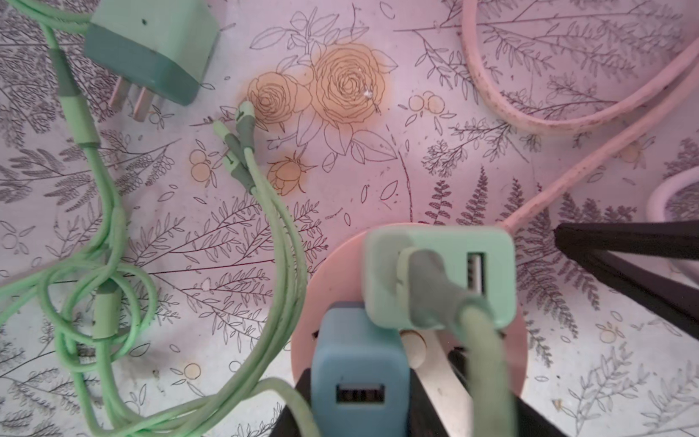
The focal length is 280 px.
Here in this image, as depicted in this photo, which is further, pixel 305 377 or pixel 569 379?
pixel 569 379

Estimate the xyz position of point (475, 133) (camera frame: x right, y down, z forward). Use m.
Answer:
(0.066, -0.041, 0.145)

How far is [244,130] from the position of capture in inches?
5.64

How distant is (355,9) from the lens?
0.149m

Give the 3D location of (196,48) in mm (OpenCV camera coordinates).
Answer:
(-74, -77, 141)

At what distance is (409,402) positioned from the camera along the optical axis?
0.242 ft

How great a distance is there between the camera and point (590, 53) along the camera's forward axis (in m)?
0.144

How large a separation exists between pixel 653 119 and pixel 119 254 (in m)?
0.281

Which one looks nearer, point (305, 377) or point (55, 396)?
point (305, 377)

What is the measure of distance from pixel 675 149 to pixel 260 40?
223 millimetres

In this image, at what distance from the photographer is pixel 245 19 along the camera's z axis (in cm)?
15.1

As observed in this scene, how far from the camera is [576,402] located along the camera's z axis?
5.56 inches

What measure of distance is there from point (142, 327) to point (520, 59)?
23.3cm

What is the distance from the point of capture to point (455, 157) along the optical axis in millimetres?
146

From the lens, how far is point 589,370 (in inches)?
5.56

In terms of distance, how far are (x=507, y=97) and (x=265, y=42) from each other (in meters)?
0.129

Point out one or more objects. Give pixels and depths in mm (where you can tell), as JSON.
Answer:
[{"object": "mint-green plug", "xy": [440, 270]}, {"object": "loose mint plug", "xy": [150, 42], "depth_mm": 128}, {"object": "round pink socket", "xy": [338, 267]}, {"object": "blue plug", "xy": [357, 376], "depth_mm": 74}]
